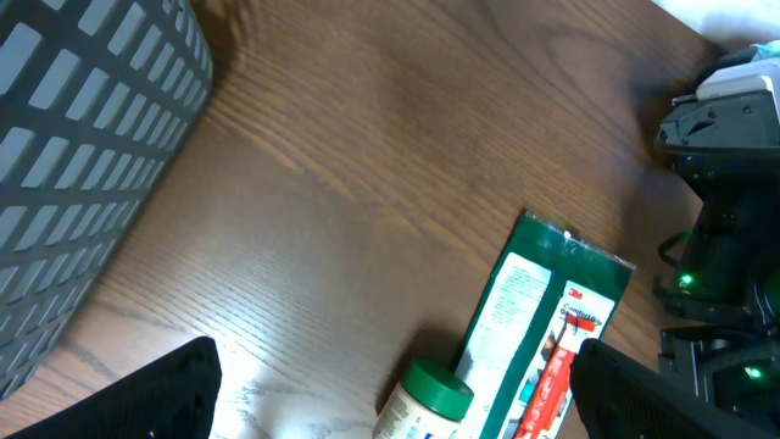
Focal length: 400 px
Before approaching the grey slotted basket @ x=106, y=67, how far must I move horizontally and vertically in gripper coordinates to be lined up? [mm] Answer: Move the gripper 137 millimeters left and 55 millimeters up.
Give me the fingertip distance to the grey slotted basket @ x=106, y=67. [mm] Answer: 197 millimeters from the fingertips.
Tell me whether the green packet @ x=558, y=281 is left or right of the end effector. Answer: Right, I think.
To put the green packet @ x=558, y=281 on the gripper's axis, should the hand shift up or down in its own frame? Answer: In gripper coordinates, pointing straight at the green packet @ x=558, y=281 requires the gripper to move down.
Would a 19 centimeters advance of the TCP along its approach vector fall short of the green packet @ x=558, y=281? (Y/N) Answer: Y
